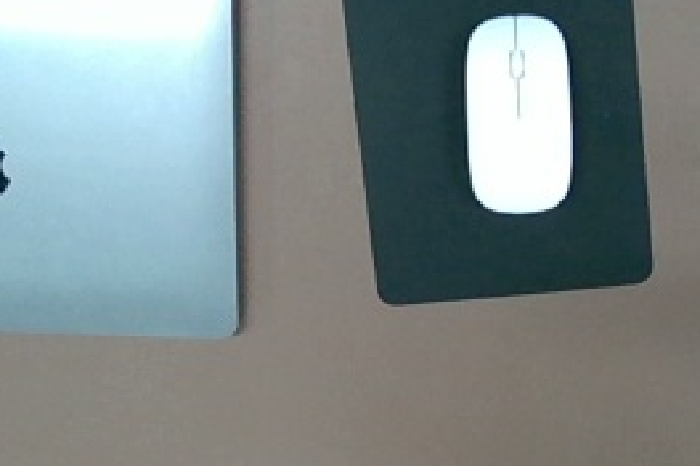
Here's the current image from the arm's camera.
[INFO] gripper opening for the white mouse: 2 inches
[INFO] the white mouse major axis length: 4 inches
